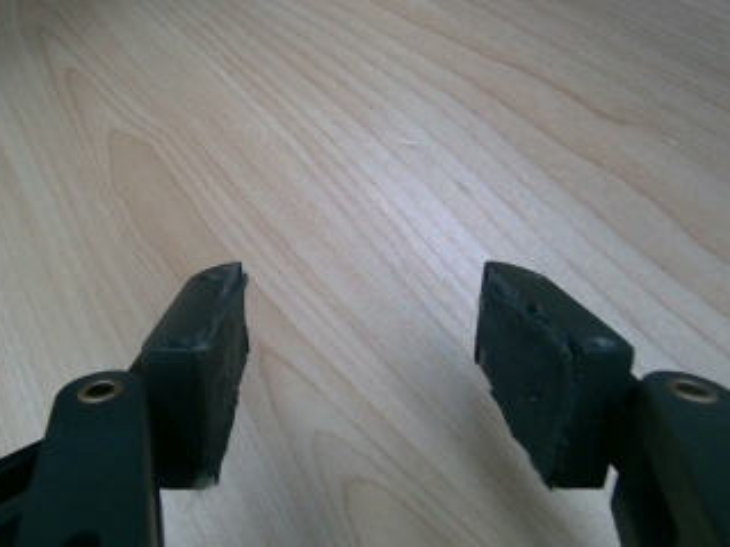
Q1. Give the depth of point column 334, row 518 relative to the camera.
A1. 12.8 centimeters.

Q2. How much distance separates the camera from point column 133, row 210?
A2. 18.6 centimeters.

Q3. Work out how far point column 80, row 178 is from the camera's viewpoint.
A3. 19.9 centimeters.

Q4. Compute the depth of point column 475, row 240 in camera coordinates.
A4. 15.1 centimeters.

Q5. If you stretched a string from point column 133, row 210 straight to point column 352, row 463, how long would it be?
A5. 12.6 centimeters.

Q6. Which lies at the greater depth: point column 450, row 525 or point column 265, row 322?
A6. Point column 265, row 322.

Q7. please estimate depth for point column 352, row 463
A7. 13.3 centimeters.

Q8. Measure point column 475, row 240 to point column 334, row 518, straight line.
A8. 8.7 centimeters.

